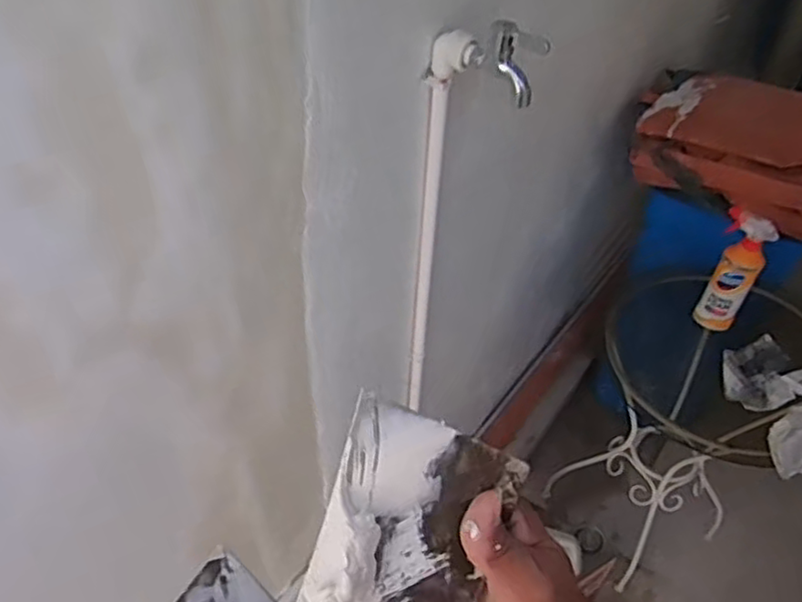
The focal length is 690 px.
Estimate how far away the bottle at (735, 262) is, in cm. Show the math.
Edge pixels: (756, 217), (712, 332)
Actual size ≈ 22.6 cm
Size in pixels = sqrt((756 - 712)^2 + (332 - 217)^2) = 123 px
Distance from the camera = focal length * actual size / size in pixels = 690 * 22.6 / 123 = 126.8 cm
